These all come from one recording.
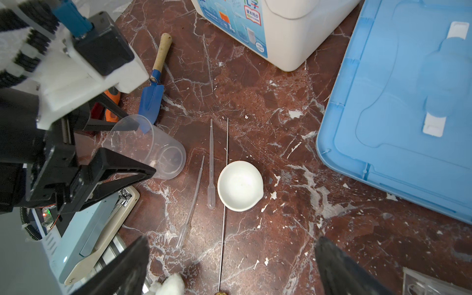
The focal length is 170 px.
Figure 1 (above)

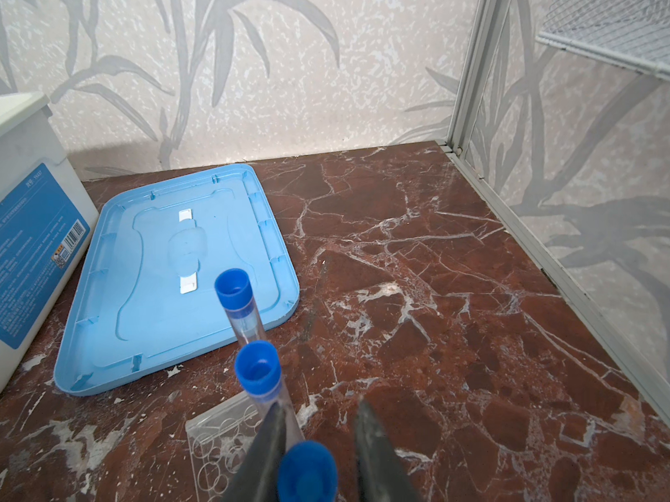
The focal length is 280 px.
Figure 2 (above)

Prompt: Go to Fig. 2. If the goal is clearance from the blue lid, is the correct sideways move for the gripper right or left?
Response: right

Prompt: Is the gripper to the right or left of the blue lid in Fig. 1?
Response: left

